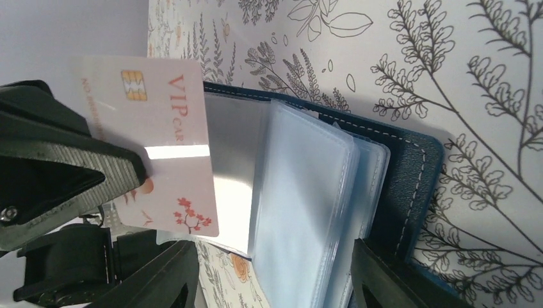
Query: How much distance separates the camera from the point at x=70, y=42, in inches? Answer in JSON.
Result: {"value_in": 16.9}
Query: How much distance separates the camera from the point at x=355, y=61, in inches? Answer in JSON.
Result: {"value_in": 3.8}
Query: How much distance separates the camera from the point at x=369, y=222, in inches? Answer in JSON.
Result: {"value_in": 3.6}
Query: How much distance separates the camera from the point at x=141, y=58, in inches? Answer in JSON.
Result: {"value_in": 3.9}
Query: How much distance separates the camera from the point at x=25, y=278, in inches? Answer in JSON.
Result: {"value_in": 11.2}
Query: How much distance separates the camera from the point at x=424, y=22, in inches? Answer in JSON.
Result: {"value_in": 3.0}
